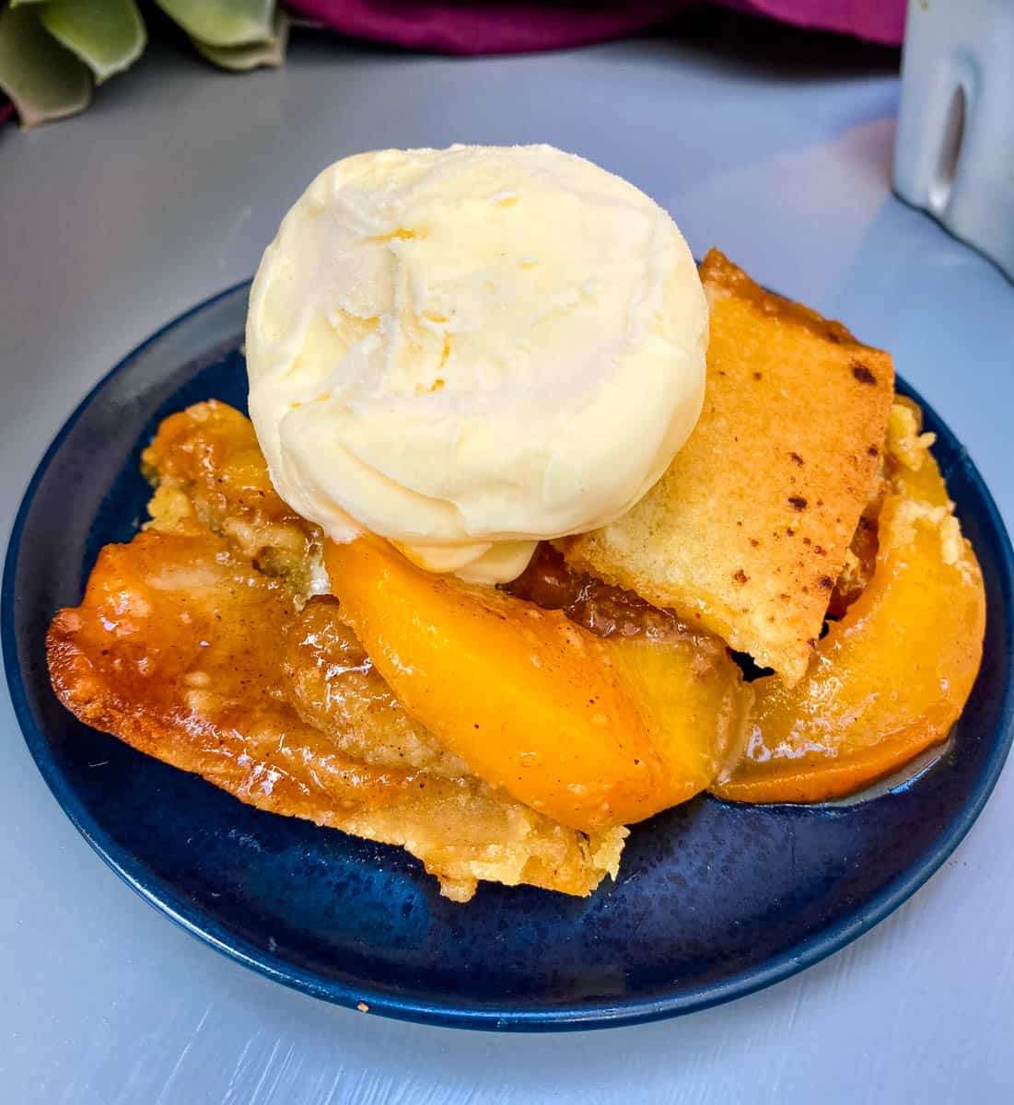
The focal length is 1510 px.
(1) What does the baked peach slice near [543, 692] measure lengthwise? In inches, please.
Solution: around 2.3 in
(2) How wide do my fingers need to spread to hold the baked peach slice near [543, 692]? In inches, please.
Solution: around 1.0 in
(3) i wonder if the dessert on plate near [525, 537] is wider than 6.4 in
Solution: no
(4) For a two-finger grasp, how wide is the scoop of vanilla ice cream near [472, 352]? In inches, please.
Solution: around 2.5 in
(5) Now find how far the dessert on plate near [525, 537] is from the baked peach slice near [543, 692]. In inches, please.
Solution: around 0.9 in
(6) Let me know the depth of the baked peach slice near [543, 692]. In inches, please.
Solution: around 8.2 in
